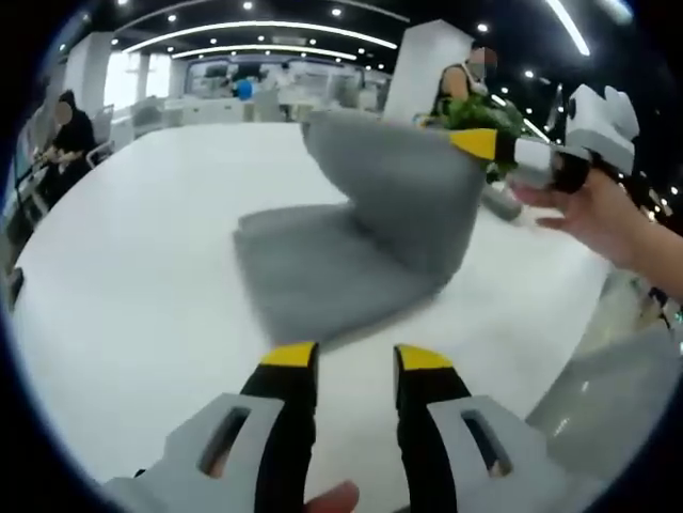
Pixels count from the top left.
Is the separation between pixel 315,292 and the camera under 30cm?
Yes.
